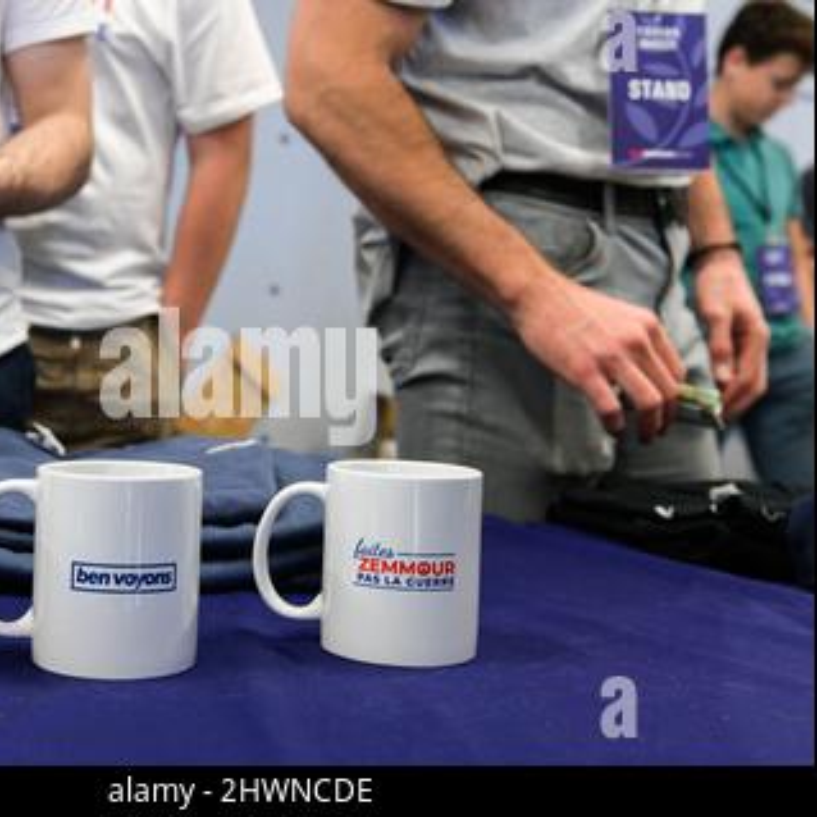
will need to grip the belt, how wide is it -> 0.1 ft
